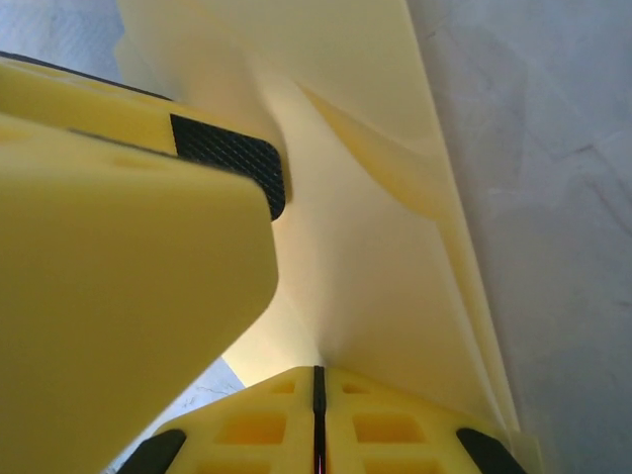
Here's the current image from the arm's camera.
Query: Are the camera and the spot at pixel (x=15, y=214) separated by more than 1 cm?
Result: Yes.
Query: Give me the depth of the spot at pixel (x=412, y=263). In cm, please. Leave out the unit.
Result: 6.6
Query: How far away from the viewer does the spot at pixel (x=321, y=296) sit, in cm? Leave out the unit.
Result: 8.4
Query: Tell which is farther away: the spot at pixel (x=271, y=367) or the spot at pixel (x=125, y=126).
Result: spot at pixel (x=271, y=367)
